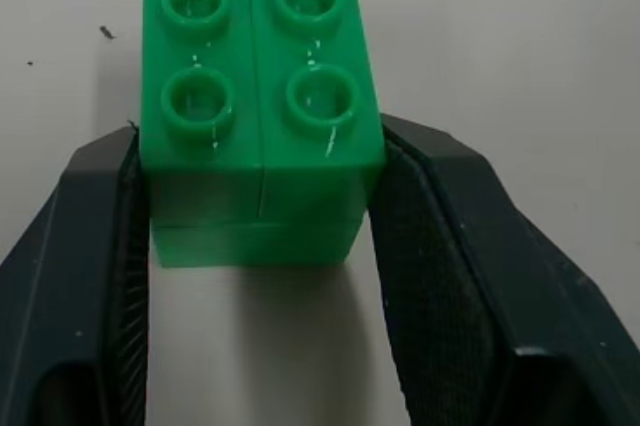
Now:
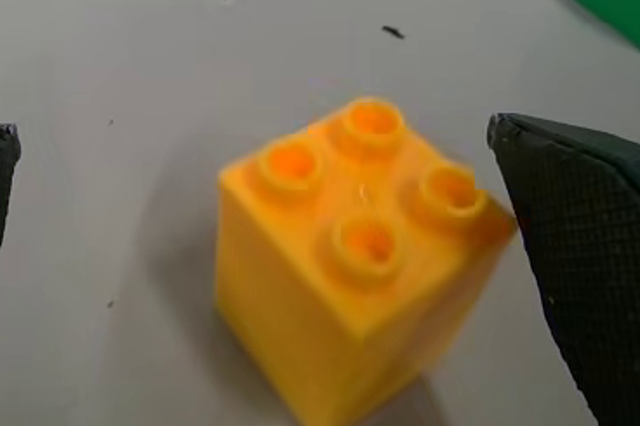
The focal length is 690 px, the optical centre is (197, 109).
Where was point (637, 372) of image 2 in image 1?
on the gripper
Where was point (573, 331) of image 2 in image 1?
on the gripper
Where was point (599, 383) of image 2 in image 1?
on the gripper
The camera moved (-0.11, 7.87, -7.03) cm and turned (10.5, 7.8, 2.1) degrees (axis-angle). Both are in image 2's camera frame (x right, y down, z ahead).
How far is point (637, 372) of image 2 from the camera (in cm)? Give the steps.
In image 1: it moves with the camera, so can't triangulate
Depth ≈ 6.8 cm
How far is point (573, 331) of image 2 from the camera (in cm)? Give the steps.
In image 1: it moves with the camera, so can't triangulate
Depth ≈ 8.1 cm
